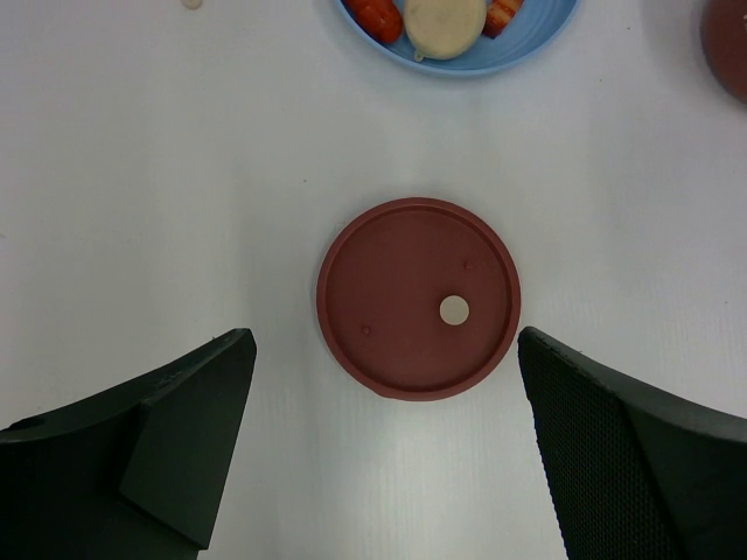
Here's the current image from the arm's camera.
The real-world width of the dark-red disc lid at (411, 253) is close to 14.5 centimetres.
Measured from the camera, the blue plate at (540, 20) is 35.3 centimetres away.
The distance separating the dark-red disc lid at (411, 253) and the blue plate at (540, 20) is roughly 21.1 centimetres.
